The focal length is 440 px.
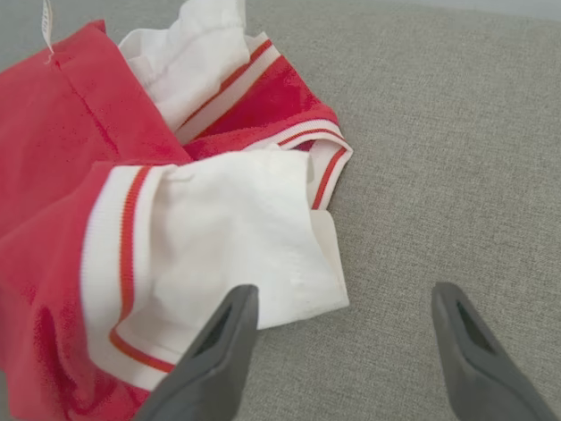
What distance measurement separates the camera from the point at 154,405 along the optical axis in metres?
0.07

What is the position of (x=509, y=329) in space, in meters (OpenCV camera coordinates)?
(0.099, 0.051, 0.173)

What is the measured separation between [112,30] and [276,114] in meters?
0.20

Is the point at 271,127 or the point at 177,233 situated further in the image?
the point at 271,127

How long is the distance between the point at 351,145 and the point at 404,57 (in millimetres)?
90

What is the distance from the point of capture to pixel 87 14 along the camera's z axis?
0.42 metres

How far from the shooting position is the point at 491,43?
11.46 inches

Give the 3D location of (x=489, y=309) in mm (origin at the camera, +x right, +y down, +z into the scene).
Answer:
(92, 44, 180)

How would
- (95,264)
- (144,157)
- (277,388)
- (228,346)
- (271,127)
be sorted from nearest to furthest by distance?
(228,346)
(95,264)
(277,388)
(144,157)
(271,127)

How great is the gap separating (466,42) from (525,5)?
0.21 metres

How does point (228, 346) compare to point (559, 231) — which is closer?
point (228, 346)

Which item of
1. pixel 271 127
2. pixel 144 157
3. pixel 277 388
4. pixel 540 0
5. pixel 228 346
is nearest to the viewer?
pixel 228 346

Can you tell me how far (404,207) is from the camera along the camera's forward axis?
220 mm

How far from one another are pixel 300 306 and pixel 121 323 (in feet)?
0.18

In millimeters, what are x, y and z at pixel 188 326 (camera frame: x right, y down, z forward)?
(-31, 40, 155)

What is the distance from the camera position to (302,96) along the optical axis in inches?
10.29

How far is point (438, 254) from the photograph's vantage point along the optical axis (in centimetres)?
20.0

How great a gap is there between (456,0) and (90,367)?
493 millimetres

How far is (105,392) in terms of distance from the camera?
6.22 inches

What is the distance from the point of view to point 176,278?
0.468ft

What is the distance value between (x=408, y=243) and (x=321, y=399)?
3.27 inches

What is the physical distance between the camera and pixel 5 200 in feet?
0.88

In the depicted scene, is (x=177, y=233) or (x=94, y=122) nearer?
(x=177, y=233)
